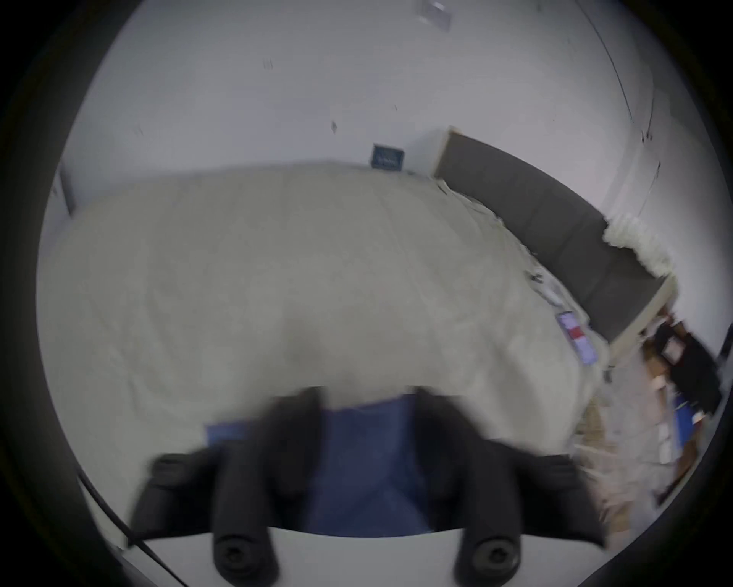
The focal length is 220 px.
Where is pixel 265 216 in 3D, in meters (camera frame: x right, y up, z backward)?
(-0.235, 0.179, -0.444)

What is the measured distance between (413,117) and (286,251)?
1.026m

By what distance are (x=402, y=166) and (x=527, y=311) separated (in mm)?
994

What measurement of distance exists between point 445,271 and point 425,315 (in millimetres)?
146

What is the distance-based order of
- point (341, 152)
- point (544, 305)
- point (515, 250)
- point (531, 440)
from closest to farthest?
point (531, 440), point (544, 305), point (515, 250), point (341, 152)

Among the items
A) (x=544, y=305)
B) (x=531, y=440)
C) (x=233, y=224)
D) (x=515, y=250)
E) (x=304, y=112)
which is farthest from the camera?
(x=304, y=112)

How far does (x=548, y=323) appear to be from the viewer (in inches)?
16.65

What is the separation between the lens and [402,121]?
2.816 feet

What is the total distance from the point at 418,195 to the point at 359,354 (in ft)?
2.228

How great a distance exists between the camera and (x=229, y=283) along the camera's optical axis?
30.1cm

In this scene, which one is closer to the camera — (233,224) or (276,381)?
(276,381)

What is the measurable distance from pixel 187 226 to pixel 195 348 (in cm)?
32.0

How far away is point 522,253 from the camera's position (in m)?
0.594

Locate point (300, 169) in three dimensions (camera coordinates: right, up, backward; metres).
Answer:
(-0.258, 0.480, -0.721)

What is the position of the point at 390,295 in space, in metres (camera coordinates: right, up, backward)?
(0.040, -0.002, -0.367)

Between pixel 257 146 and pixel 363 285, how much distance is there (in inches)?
35.43

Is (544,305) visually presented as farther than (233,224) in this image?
Yes

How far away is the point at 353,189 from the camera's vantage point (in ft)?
2.144

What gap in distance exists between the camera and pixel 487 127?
944 mm

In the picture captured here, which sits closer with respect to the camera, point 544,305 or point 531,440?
point 531,440

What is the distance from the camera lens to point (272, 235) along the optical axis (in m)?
0.402

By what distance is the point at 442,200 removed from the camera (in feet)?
2.550

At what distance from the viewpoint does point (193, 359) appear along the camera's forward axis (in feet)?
0.687
